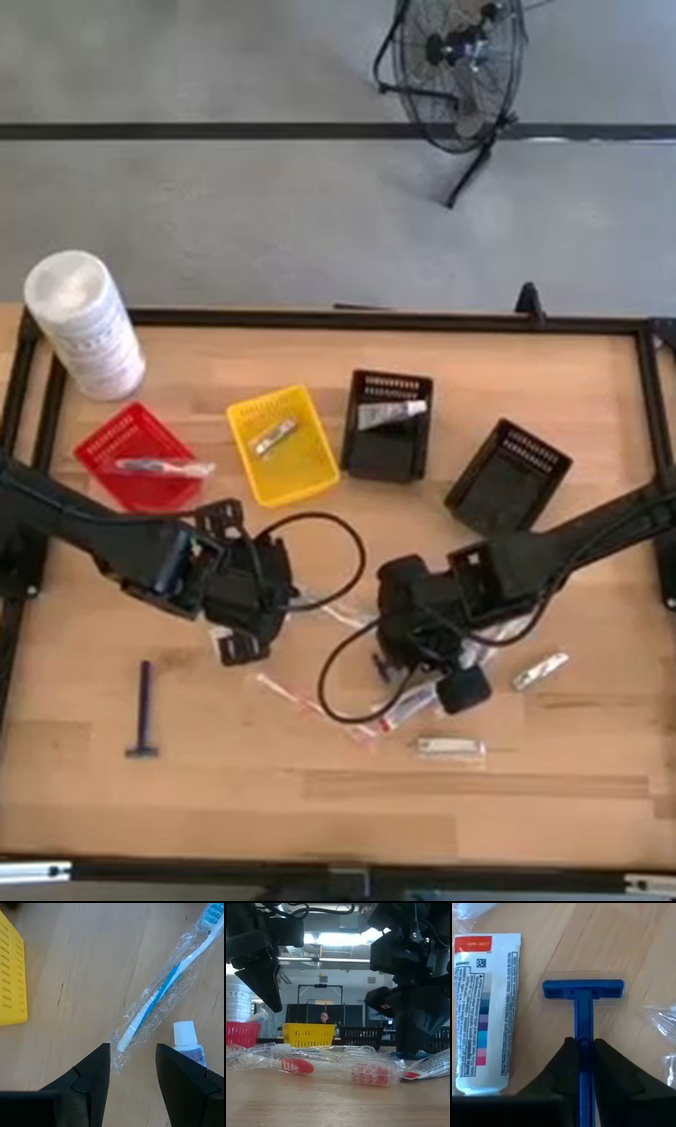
Can you estimate how far the blue razor at pixel (583, 997) is from the toothpaste tube at pixel (478, 1012)?
Answer: 52 millimetres
Range to the blue razor at pixel (583, 997)?
Answer: 114 millimetres
The spot at (472, 904) or the spot at (534, 1090), which one's closer?
Answer: the spot at (534, 1090)
